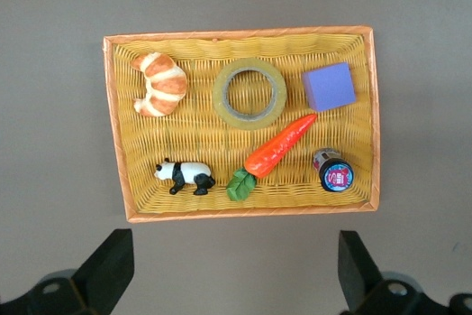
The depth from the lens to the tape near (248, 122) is 54 centimetres.
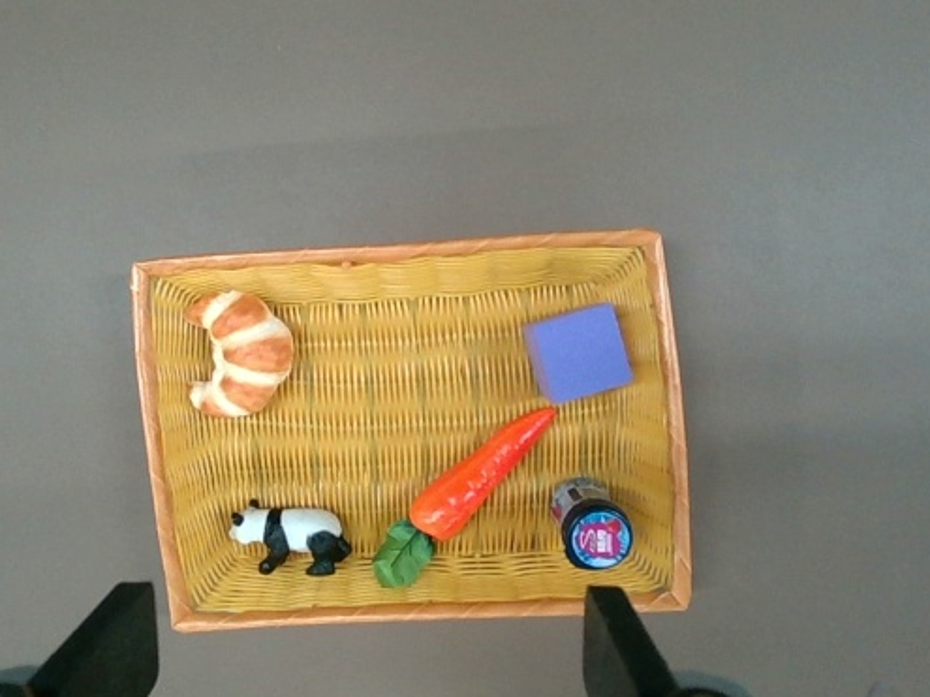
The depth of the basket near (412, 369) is 60 centimetres.
